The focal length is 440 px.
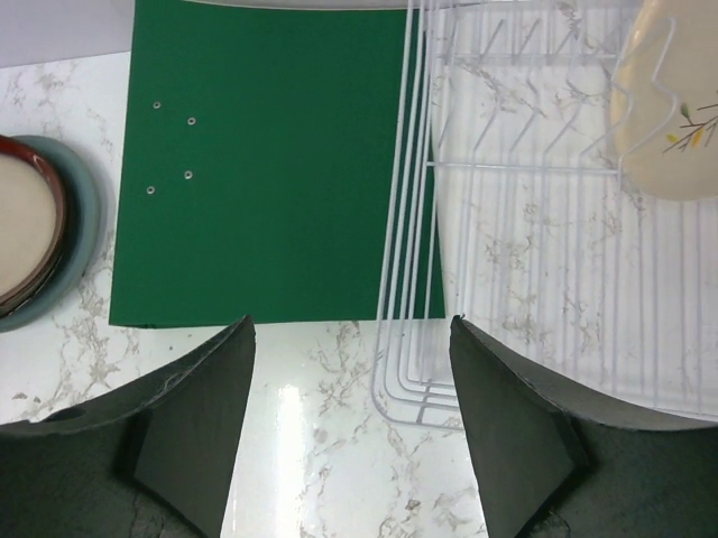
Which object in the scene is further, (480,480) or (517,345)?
(517,345)

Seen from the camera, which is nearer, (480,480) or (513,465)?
(513,465)

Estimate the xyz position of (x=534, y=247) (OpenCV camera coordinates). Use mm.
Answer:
(157, -20, 387)

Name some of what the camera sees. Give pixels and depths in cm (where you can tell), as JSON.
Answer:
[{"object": "flat green binder", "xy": [269, 168], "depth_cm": 39.7}, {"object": "see-through dish rack", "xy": [539, 224]}, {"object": "sprig motif", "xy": [698, 127], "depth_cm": 30.0}]

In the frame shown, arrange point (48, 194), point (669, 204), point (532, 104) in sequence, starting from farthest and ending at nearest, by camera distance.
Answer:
point (48, 194), point (532, 104), point (669, 204)

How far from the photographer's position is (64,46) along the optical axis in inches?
19.92

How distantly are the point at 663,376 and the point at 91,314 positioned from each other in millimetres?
534

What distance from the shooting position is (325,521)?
0.37m

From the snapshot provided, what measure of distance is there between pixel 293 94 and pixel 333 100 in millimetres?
39

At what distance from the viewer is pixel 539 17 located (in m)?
0.43

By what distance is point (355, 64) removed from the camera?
0.43 metres

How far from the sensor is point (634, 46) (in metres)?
0.36

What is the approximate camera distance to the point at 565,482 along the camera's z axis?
0.222 feet

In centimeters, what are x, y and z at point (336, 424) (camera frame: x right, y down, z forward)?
(-1.9, 13.7, 38.8)

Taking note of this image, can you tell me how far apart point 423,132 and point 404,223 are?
9.4cm

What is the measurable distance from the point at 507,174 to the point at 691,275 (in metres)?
0.17

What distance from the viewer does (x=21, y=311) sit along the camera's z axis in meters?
0.43

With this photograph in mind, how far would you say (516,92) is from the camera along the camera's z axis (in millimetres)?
417
